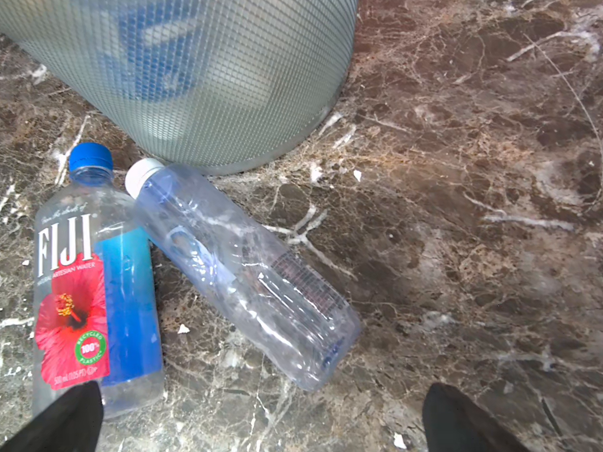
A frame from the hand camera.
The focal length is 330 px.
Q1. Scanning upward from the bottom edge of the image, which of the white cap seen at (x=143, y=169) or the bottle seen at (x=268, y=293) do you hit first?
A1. the bottle

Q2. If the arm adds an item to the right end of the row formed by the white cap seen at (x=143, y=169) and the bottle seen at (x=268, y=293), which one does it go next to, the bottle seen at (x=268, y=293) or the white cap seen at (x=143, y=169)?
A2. the bottle

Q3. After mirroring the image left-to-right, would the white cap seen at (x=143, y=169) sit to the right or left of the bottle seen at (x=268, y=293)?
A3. right

